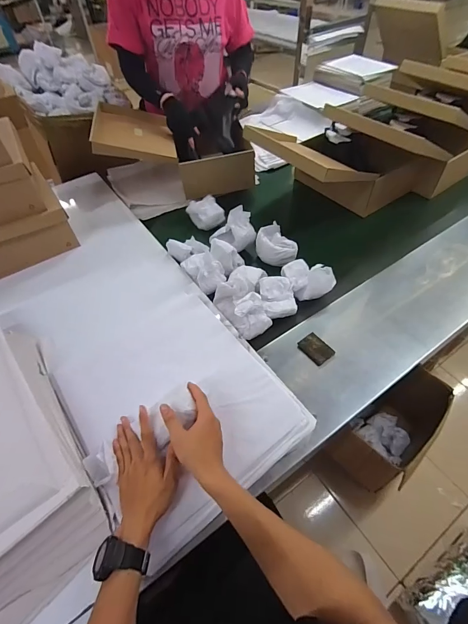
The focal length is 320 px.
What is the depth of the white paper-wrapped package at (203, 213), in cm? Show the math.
Edge pixels: (192, 200), (209, 230)
Actual size ≈ 11.0 cm
Size in pixels = √((209 − 192)² + (230 − 200)²) = 34 px
Distance = focal length × actual size / size in pixels = 320 × 11.0 / 34 = 103.5 cm
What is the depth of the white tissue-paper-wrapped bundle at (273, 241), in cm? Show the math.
Edge pixels: (260, 228), (292, 261)
Actual size ≈ 13.0 cm
Size in pixels = √((292 − 260)² + (261 − 228)²) = 46 px
Distance = focal length × actual size / size in pixels = 320 × 13.0 / 46 = 90.4 cm
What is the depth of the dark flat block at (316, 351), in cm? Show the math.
Edge pixels: (303, 338), (328, 360)
Actual size ≈ 7.6 cm
Size in pixels = √((328 − 303)² + (360 − 338)²) = 33 px
Distance = focal length × actual size / size in pixels = 320 × 7.6 / 33 = 73.7 cm
